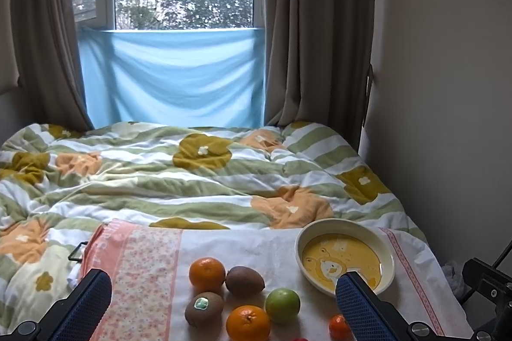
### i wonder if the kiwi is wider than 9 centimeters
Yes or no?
No.

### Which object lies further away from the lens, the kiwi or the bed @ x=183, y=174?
bed

